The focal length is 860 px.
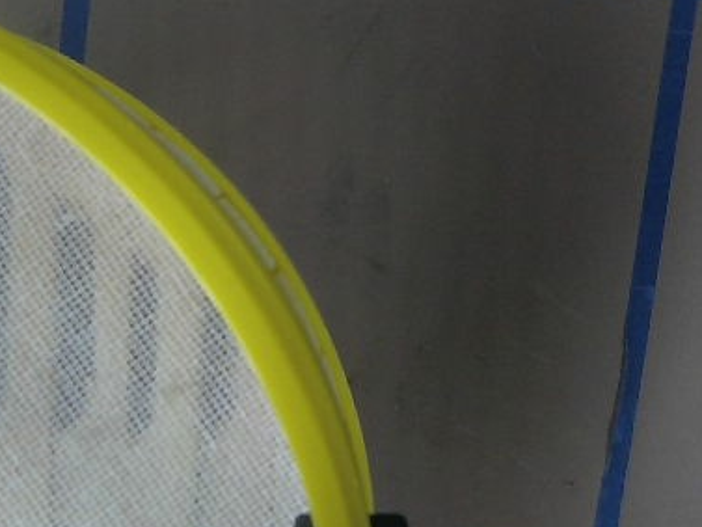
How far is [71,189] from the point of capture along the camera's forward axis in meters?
0.145

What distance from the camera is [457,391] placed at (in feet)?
1.168

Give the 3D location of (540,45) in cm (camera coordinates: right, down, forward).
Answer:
(7.4, -8.6, 34.2)

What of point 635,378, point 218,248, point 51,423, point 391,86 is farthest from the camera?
point 635,378

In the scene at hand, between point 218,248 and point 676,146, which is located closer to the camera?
point 218,248

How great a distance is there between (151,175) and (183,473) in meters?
0.061

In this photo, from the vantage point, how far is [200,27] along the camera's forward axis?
1.081ft

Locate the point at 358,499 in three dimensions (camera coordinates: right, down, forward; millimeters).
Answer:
(1, 35, 127)

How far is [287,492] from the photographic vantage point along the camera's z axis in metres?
0.151

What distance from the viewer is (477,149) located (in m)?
0.345

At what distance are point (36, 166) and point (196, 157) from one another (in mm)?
28

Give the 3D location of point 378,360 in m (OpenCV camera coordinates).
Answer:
(0.011, 0.039, 0.352)

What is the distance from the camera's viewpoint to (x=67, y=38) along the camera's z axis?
0.326 m

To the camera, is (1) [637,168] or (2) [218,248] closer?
(2) [218,248]

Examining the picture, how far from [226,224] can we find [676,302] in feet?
0.921

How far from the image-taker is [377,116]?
0.340 metres

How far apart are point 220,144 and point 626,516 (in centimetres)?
22.7

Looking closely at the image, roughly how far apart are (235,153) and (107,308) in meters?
0.193

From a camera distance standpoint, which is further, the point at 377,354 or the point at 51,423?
the point at 377,354

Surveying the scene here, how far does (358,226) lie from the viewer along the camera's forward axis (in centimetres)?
34.4

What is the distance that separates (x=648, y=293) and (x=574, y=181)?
5.5 cm

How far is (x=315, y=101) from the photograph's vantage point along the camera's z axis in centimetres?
33.7

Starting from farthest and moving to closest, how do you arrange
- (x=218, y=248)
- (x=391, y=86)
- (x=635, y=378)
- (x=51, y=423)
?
(x=635, y=378) → (x=391, y=86) → (x=51, y=423) → (x=218, y=248)
